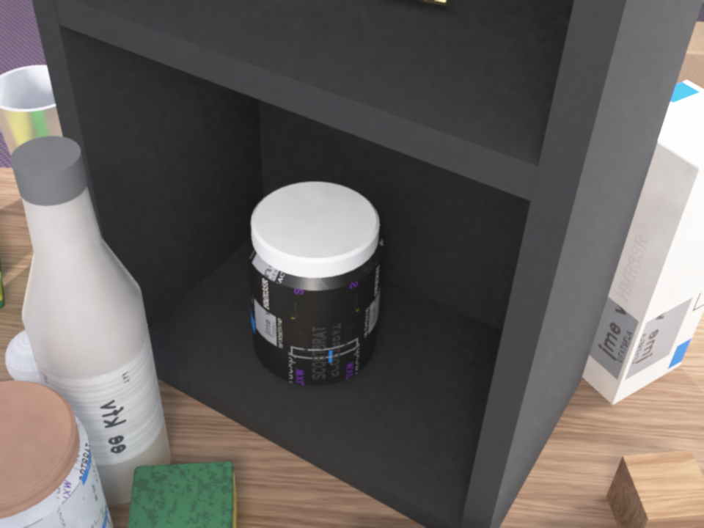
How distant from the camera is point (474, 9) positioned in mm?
419

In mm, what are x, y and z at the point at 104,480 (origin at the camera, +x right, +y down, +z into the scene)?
(-143, 125, 497)

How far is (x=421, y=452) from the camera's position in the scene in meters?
0.529

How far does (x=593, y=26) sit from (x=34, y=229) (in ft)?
0.849

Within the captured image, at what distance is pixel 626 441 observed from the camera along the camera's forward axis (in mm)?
561

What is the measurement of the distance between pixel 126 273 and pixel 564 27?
0.247 m

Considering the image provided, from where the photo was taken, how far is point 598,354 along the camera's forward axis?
576 millimetres

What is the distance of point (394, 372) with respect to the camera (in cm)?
57.6

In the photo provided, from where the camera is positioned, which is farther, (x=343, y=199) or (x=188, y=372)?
(x=188, y=372)

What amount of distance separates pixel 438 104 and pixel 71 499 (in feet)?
0.820

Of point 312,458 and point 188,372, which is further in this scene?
point 188,372

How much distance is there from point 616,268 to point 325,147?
0.698 feet

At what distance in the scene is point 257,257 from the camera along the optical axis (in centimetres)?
51.6

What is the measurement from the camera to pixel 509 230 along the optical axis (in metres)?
0.554

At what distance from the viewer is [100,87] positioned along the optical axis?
1.540 ft

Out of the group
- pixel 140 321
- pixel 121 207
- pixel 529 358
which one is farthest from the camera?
pixel 121 207

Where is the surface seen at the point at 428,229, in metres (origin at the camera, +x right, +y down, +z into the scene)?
(0.053, -0.023, 0.592)
